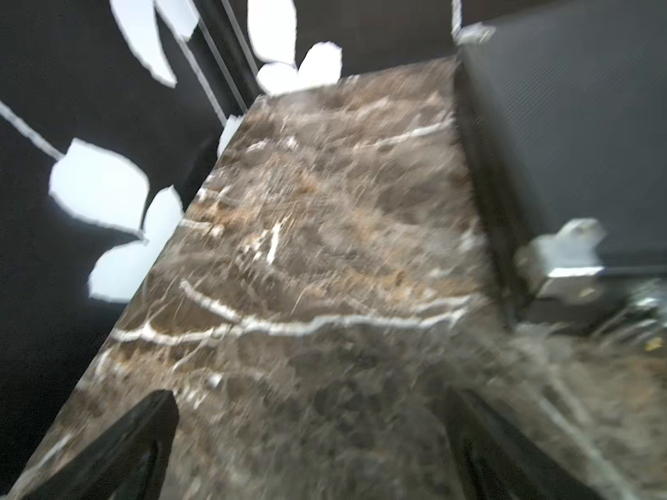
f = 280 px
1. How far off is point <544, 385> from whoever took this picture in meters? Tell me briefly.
Close to 0.146 meters.
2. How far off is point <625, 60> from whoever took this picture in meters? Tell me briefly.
Close to 0.161 meters.
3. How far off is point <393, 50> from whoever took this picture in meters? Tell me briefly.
Close to 0.354 meters.
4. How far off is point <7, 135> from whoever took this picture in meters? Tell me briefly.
Close to 0.189 meters.
